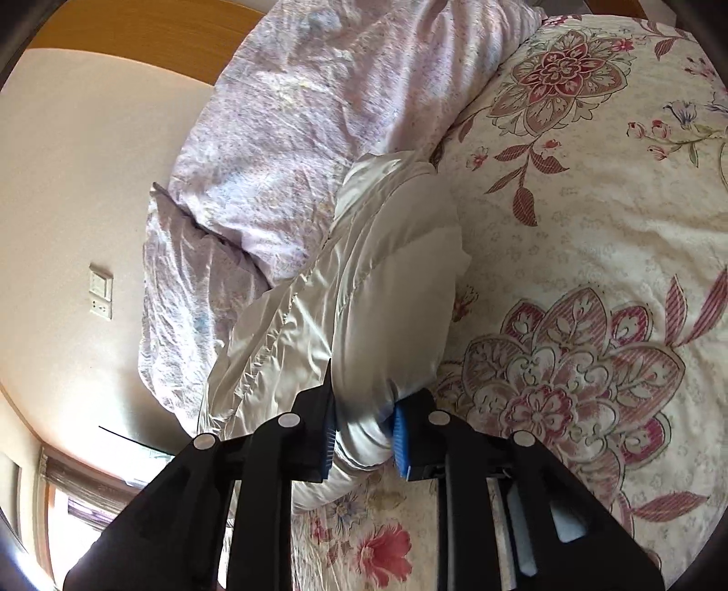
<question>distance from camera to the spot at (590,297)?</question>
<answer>10.8 centimeters</answer>
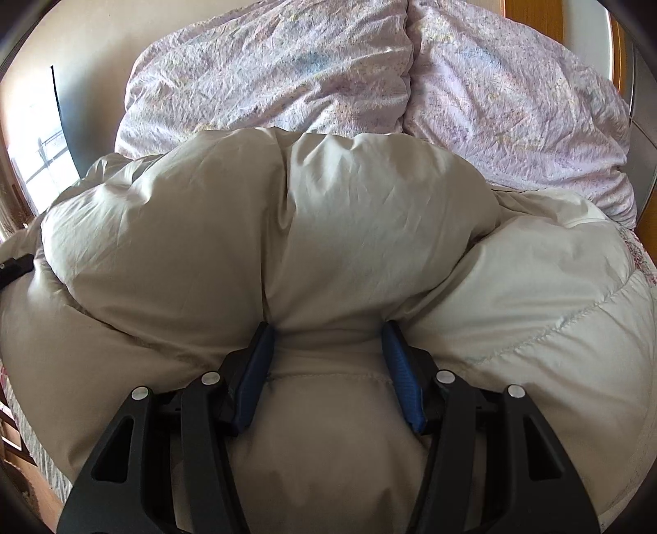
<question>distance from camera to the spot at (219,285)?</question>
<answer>9.9 centimeters</answer>
